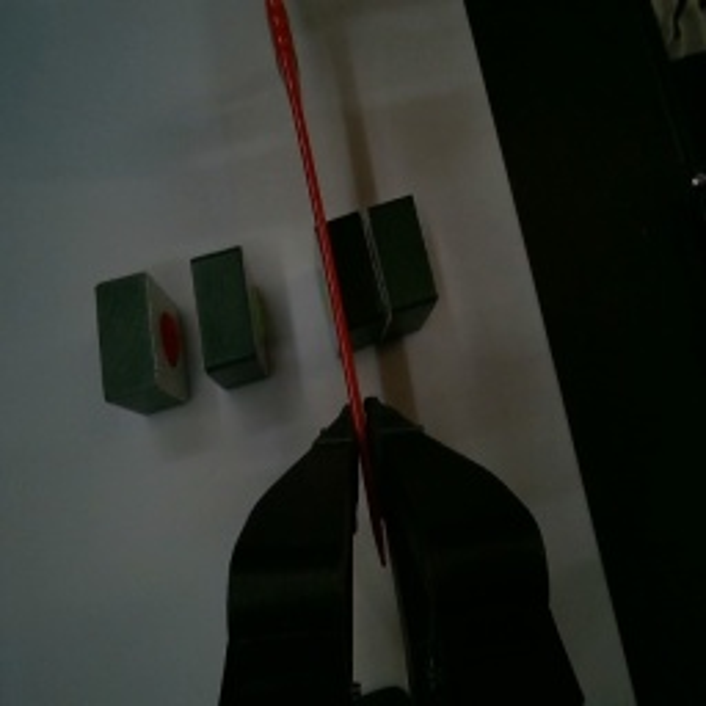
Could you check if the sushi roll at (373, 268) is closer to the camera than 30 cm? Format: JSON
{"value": true}

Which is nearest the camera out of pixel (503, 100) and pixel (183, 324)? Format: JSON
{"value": "pixel (183, 324)"}

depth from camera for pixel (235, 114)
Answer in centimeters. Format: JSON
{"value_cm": 22.9}

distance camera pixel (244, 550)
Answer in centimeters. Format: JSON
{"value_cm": 7.4}

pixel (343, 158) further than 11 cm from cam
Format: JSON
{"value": true}

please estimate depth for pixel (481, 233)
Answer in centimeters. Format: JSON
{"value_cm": 22.6}

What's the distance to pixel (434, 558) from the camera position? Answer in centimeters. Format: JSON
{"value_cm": 7.2}

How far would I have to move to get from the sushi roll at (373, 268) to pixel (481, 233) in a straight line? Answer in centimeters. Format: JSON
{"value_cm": 7.9}

